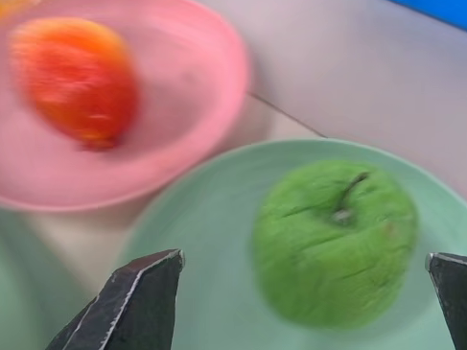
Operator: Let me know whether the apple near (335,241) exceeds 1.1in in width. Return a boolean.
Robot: True
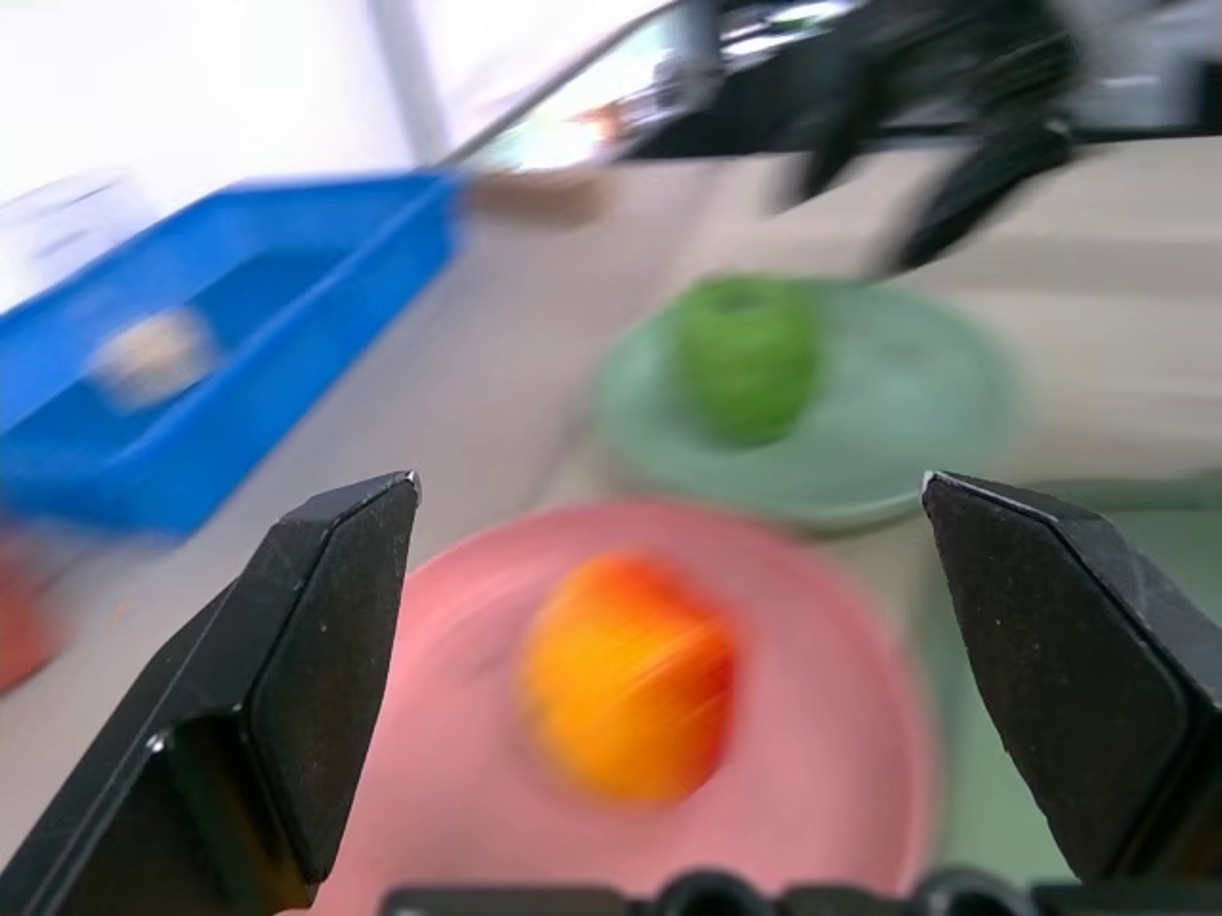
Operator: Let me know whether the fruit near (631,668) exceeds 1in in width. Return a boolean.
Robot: True
